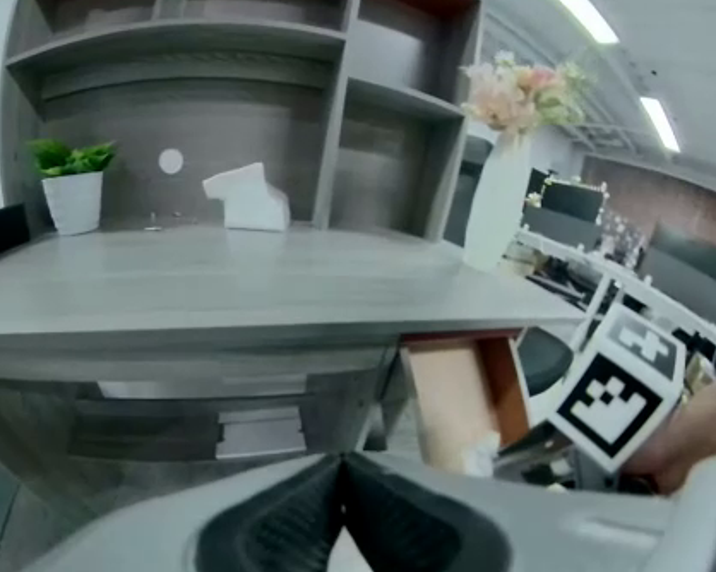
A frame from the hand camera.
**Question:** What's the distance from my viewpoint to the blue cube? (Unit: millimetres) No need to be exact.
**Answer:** no blue cube in this image

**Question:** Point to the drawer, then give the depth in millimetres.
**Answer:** column 461, row 389, 335mm

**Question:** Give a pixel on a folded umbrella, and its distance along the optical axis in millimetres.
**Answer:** not visible

